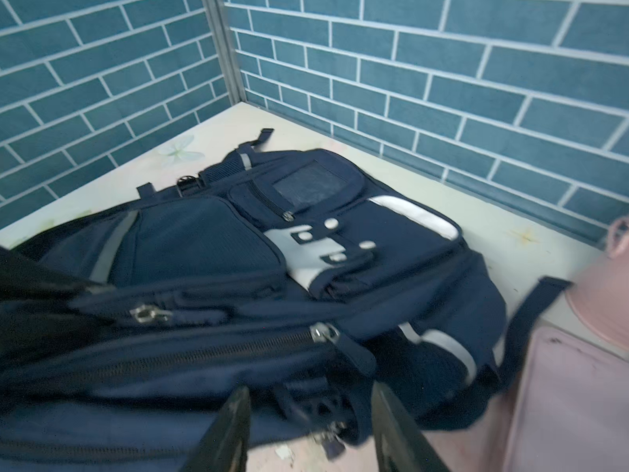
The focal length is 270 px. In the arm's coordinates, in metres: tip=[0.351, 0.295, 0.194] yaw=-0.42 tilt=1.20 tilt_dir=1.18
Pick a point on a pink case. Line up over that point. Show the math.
Pink case: pixel (588, 423)
Going straight down, the gripper lands at: (323, 459)
Offset right in the image ≈ 0.206 m
Offset up in the image ≈ 0.013 m
Image right, in the arm's axes = (cos(yaw), sin(yaw)) = (cos(-0.42), sin(-0.42)) = (0.913, -0.408)
Image up, in the arm's axes = (-sin(yaw), cos(yaw)) = (0.408, 0.913)
Move = offset right × image right + offset up × image up = 0.206 × (0.913, -0.408) + 0.013 × (0.408, 0.913) = (0.193, -0.072) m
New position = tip + move = (0.351, 0.295) + (0.193, -0.072) = (0.544, 0.223) m
Distance to move = √(0.193² + (-0.072)²) = 0.206 m
Already lined up (within 0.02 m)? 0.206 ≥ 0.02, so no
